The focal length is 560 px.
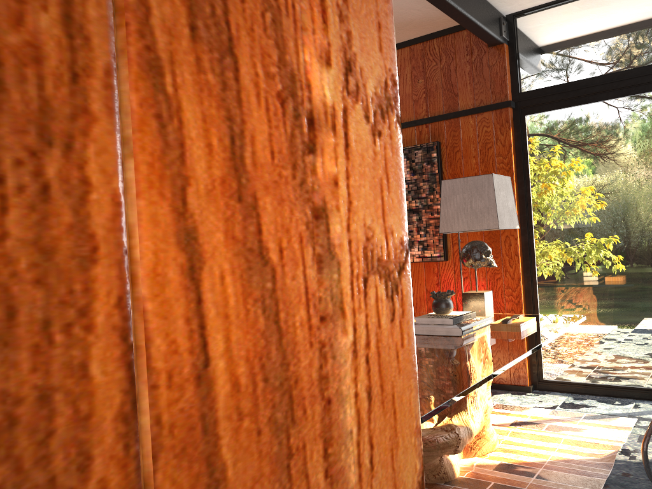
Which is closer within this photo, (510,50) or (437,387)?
(437,387)

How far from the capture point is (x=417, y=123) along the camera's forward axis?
421 cm

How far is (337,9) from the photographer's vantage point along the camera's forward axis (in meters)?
0.23

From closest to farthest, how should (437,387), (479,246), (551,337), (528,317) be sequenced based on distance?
(437,387), (551,337), (528,317), (479,246)

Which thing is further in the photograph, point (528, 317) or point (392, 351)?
point (528, 317)

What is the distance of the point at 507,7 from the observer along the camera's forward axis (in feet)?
12.3

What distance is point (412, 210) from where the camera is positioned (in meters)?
4.22

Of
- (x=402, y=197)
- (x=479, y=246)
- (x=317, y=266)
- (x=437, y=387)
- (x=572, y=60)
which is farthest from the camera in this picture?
(x=572, y=60)

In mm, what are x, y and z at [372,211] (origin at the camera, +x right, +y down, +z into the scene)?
(20, -14, 240)

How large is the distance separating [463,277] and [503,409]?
3.23ft

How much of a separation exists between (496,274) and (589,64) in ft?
4.85

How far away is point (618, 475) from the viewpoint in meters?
2.42

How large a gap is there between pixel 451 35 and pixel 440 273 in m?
1.71

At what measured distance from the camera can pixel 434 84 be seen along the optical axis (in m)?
4.14

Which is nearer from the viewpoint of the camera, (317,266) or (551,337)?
(317,266)

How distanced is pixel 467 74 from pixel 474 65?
0.25 feet

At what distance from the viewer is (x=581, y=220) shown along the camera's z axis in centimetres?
366

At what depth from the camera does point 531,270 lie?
3.85m

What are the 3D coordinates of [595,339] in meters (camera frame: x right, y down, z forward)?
(1.73, 0.61, 3.63)

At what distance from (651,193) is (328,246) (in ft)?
12.4

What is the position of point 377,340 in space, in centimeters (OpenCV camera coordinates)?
(2, 4, 24)

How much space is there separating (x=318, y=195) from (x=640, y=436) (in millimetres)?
3248

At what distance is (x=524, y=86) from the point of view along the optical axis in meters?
3.84
